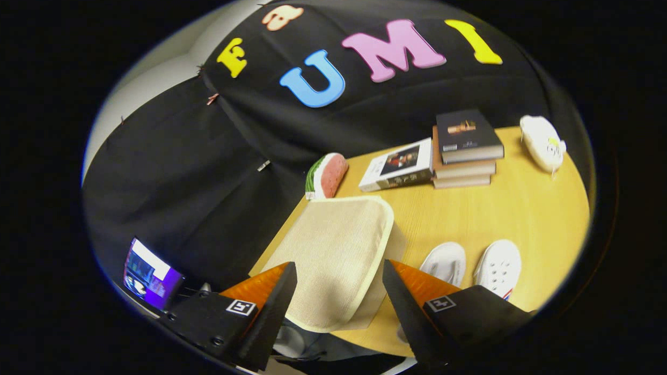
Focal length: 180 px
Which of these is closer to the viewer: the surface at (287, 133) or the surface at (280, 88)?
The surface at (280, 88).
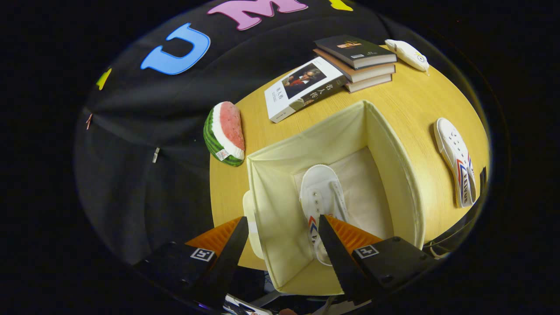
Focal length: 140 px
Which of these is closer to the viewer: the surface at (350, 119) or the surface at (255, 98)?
The surface at (350, 119).
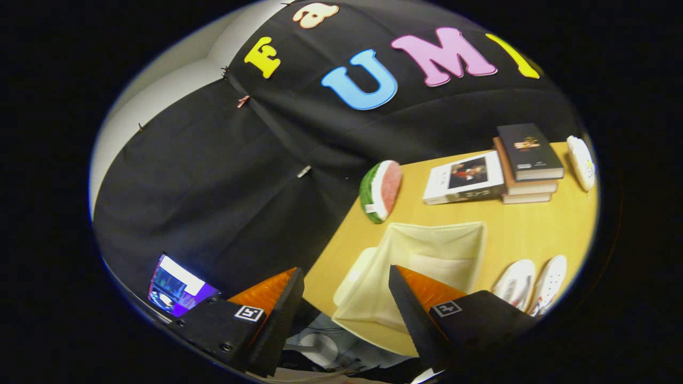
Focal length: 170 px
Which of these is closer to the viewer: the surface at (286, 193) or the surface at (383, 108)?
The surface at (383, 108).
